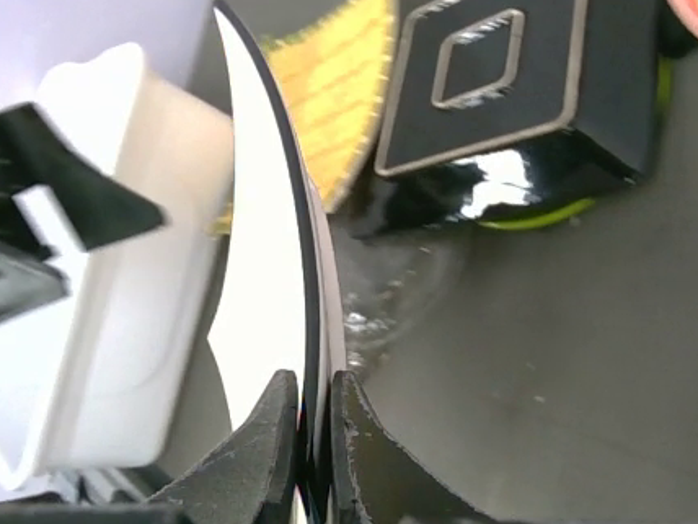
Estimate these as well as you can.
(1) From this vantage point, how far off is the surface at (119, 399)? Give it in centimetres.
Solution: 59
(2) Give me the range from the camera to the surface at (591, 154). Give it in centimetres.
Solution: 34
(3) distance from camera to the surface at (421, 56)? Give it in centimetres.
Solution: 46
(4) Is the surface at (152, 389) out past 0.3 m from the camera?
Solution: Yes.
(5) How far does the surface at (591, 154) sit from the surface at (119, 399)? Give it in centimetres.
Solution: 47
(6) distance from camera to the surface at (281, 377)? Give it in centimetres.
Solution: 13
